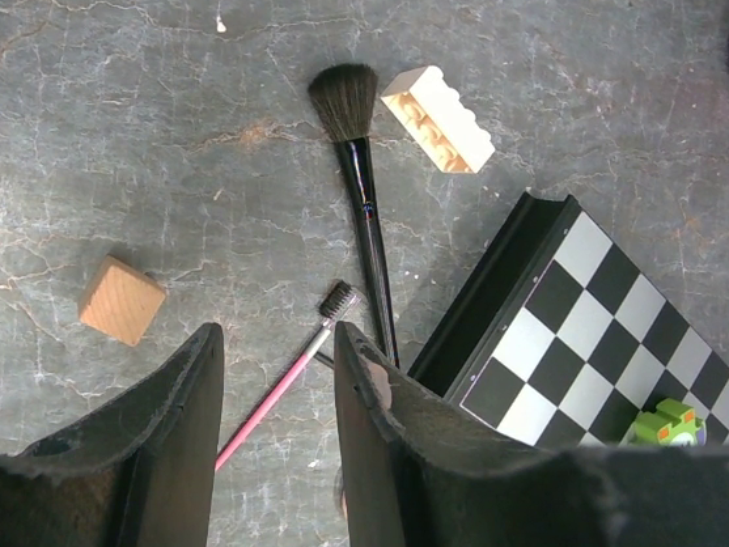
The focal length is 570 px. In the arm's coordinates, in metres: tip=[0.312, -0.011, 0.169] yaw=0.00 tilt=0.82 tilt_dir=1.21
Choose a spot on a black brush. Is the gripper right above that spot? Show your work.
Black brush: at (346, 84)
Spot straight below the gripper: (170, 261)
Gap right in the picture ≈ 0.091 m
Gap up in the picture ≈ 0.092 m
Picture right, in the arm's axes = (cos(yaw), sin(yaw)) = (cos(0.00), sin(0.00)) = (1.000, 0.000)
Picture up, in the arm's axes = (-sin(yaw), cos(yaw)) = (0.000, 1.000)
Move = gap right × picture right + gap up × picture up = 0.091 × (1.000, 0.000) + 0.092 × (0.000, 1.000) = (0.091, 0.092) m
Goal = tip + move = (0.312, -0.011) + (0.091, 0.092) = (0.403, 0.081) m
Length of the move = √(0.091² + 0.092²) = 0.129 m
Lined up (within 0.02 m)? 0.129 ≥ 0.02, so no
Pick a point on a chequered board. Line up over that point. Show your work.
Chequered board: at (600, 352)
Spot straight below the gripper: (170, 261)
Gap right in the picture ≈ 0.273 m
Gap up in the picture ≈ -0.070 m
Picture right, in the arm's axes = (cos(yaw), sin(yaw)) = (cos(0.00), sin(0.00)) = (1.000, 0.000)
Picture up, in the arm's axes = (-sin(yaw), cos(yaw)) = (0.000, 1.000)
Move = gap right × picture right + gap up × picture up = 0.273 × (1.000, 0.000) + (-0.070) × (0.000, 1.000) = (0.273, -0.070) m
Goal = tip + move = (0.312, -0.011) + (0.273, -0.070) = (0.585, -0.081) m
Length of the move = √(0.273² + (-0.070)²) = 0.282 m
Lined up before moving (within 0.02 m)? 0.282 ≥ 0.02, so no
